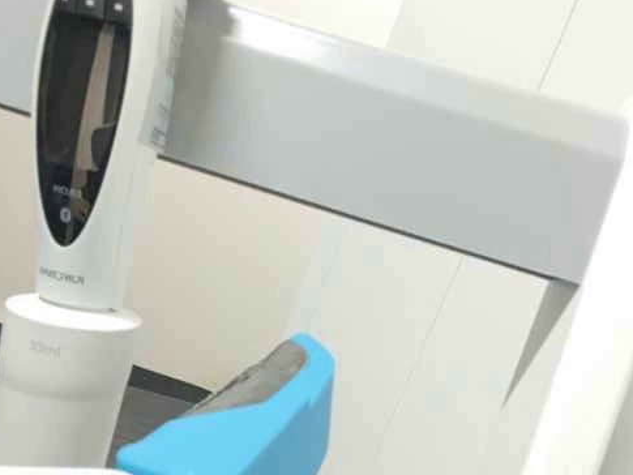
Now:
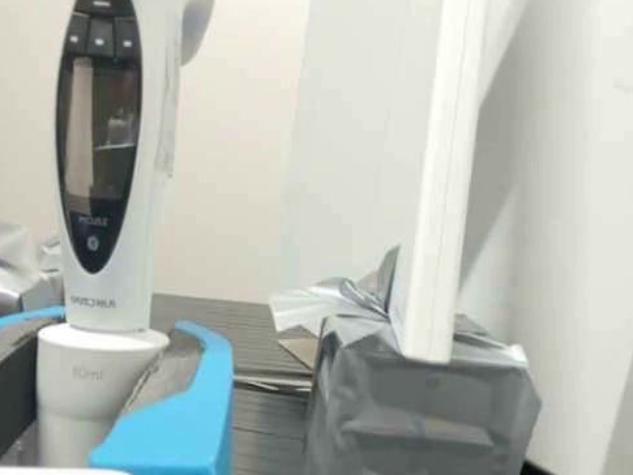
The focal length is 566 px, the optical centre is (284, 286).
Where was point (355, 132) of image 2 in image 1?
[366, 366]
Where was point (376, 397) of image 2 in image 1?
out of view
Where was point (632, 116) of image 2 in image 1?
out of view
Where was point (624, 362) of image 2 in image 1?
out of view
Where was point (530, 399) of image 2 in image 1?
out of view
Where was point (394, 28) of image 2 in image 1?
[437, 283]
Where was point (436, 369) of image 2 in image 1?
out of view
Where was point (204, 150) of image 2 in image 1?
[212, 188]
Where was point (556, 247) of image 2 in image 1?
out of view
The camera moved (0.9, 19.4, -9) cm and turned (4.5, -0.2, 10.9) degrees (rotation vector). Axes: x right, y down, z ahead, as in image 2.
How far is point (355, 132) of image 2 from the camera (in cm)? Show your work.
Same point in image 1: (366, 366)
Lens distortion: small
Without the rotation = (366, 366) rotated by (-4.5, 0.2, -10.9) degrees = (387, 394)
Parallax in y = 394 - 132 = 262 px
Pixels from centre = 394 - 286 = 108 px
Depth = (focal length * move down - pixels from centre * move ahead) / parallax = (566 * 19.4 - 108 * (-9)) / 262 = (10980.4 - (-972)) / 262 = 11952.4 / 262 = 45.6 cm
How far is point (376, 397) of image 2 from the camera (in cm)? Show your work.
Same point in image 1: out of view, so can't triangulate
Depth ~ 26.2 cm
